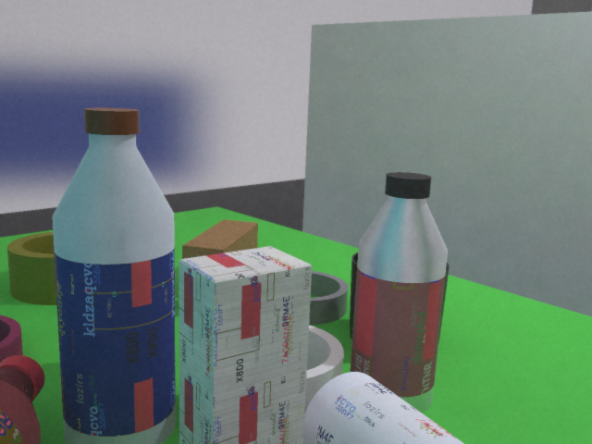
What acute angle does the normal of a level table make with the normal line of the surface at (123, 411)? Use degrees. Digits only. 90
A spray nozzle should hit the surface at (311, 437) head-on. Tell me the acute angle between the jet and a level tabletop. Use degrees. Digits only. 0
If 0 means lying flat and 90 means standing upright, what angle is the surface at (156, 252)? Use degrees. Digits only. 90
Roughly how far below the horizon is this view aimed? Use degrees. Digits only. 13
